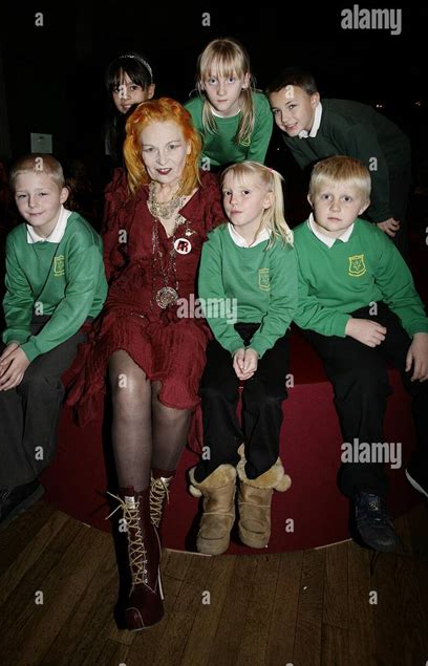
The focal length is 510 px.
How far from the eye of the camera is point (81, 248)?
2013mm

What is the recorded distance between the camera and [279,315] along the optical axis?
197 cm

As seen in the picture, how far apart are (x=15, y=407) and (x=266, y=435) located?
0.98m

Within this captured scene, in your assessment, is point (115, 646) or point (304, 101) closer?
point (115, 646)

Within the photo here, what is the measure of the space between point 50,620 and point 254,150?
2.28 m

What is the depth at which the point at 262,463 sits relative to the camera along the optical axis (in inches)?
70.3

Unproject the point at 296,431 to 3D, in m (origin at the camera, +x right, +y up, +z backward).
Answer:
(0.31, -0.37, -1.90)

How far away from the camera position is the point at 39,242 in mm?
2054

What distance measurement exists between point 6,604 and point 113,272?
1358 millimetres

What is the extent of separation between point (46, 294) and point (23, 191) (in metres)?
0.42

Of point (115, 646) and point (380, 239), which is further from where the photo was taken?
point (380, 239)

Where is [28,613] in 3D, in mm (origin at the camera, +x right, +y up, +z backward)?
(-664, -1004, -1808)

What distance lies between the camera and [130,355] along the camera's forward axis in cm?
180

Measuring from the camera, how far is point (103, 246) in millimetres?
2210

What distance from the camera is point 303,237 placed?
2.07 m

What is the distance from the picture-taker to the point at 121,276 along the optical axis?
6.96 ft

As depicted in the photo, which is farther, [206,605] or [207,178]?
[207,178]

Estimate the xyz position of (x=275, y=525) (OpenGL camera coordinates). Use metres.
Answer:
(0.24, -0.77, -2.03)

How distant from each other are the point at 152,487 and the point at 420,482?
110 centimetres

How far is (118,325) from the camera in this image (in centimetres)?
188

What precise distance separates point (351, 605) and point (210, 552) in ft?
1.80
